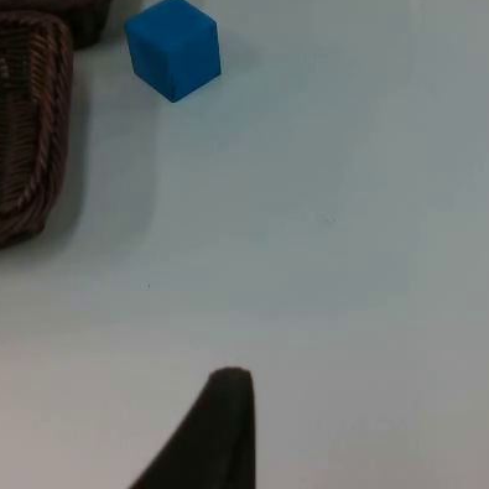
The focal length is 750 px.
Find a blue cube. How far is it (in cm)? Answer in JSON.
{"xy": [175, 46], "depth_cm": 53.5}
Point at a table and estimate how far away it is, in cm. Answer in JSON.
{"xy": [450, 206], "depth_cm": 50.2}
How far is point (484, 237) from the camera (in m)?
0.485
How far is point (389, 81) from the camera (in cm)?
58.4
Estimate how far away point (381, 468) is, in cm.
38.9
